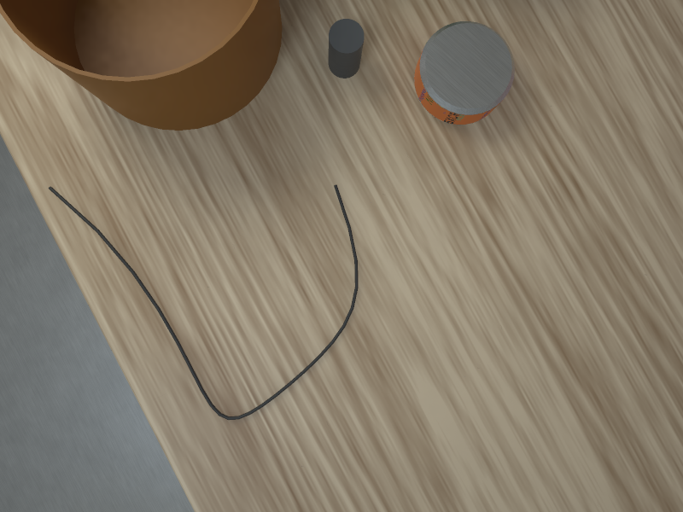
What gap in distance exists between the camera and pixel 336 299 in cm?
43.7

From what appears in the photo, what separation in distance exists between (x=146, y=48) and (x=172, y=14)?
0.040 m

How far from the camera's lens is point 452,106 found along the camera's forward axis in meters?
0.415

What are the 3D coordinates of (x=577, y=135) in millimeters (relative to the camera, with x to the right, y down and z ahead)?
(225, -115, 453)

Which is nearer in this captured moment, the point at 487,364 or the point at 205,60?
the point at 205,60

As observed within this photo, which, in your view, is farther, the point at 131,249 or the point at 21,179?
the point at 21,179

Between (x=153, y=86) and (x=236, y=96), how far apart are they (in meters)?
0.089

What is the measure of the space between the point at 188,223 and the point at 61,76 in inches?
7.11

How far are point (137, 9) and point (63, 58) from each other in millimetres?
89

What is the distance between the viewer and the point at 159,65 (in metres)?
0.439

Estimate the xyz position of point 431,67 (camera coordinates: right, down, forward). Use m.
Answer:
(0.079, -0.165, 0.416)

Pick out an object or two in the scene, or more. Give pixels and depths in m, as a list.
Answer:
- cylinder (345, 48): 0.400 m
- can (464, 72): 0.417 m

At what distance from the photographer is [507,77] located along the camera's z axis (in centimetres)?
41.8

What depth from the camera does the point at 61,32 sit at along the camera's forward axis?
0.414m

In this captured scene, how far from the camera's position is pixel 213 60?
33.7cm

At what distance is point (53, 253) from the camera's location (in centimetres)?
114.9

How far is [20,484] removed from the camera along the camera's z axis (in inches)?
43.98

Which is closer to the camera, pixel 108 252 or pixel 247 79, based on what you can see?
pixel 247 79
